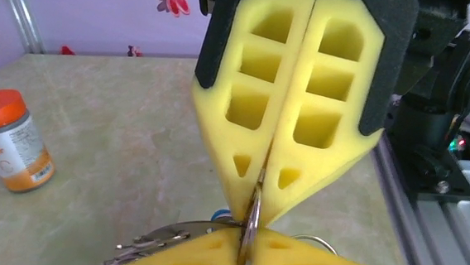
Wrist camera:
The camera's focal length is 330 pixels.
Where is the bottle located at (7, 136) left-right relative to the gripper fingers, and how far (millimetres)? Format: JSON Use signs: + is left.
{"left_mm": 245}

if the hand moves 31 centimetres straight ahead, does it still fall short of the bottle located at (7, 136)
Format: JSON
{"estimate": false}

